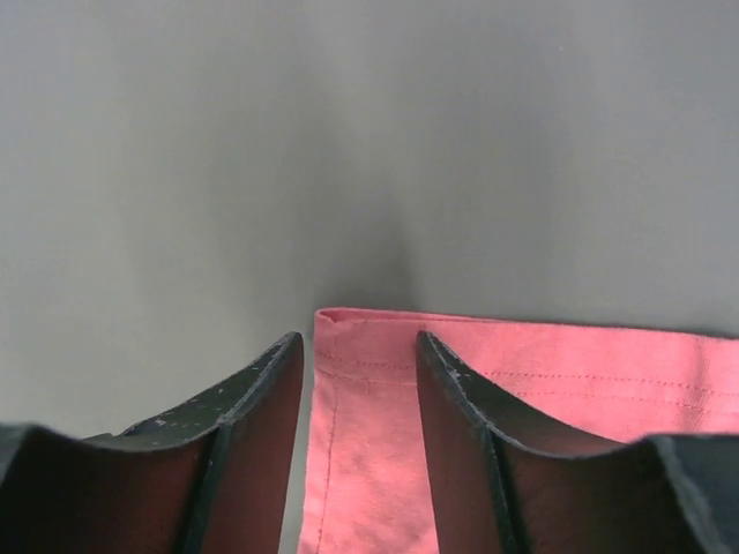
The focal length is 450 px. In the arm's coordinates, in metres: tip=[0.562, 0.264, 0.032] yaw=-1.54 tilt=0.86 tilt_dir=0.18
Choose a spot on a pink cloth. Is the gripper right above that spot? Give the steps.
Pink cloth: pixel (619, 383)
Spot straight below the gripper: (360, 340)
Error right in the picture ≈ 0.085 m
Error up in the picture ≈ -0.013 m
Picture right, in the arm's axes = (cos(yaw), sin(yaw)) = (cos(-1.54), sin(-1.54)) = (0.031, -1.000)
Picture up, in the arm's axes = (-sin(yaw), cos(yaw)) = (1.000, 0.031)
Move = error right * picture right + error up * picture up = 0.085 * (0.031, -1.000) + (-0.013) * (1.000, 0.031) = (-0.010, -0.085) m
Target = tip + move = (0.562, 0.264) + (-0.010, -0.085) = (0.552, 0.179) m
Length of the move = sqrt((-0.010)^2 + (-0.085)^2) = 0.086 m
Lined up (within 0.02 m)? 0.086 >= 0.02, so no
